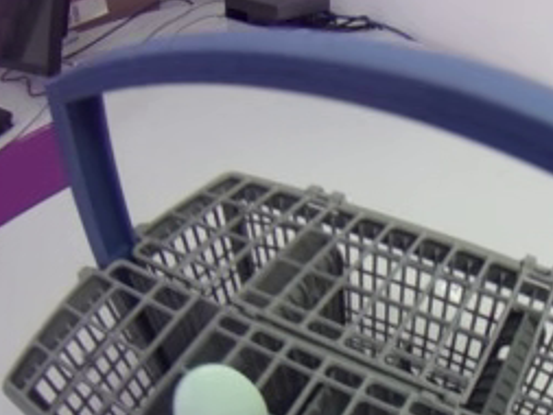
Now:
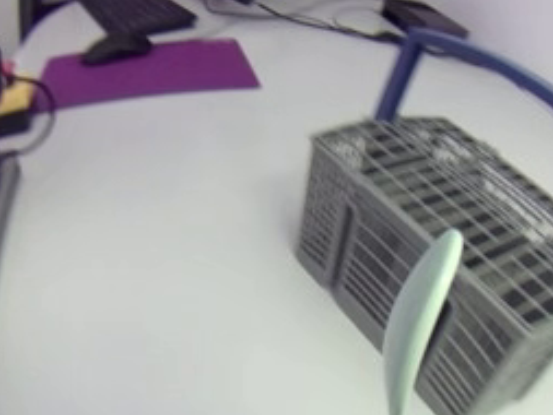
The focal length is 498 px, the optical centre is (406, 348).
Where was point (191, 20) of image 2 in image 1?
[8, 120]
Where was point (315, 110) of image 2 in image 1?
[148, 179]
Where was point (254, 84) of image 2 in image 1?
hidden
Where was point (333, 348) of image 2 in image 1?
out of view
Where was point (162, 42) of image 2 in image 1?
out of view
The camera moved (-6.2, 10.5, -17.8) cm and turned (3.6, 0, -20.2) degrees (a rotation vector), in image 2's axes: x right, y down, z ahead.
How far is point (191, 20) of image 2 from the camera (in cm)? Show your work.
Same point in image 1: (8, 120)
Lens distortion: too large to triangulate
Depth by eye: about 73.2 cm
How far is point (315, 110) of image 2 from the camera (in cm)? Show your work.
Same point in image 1: (148, 179)
Lens distortion: too large to triangulate
Depth by eye: about 61.4 cm
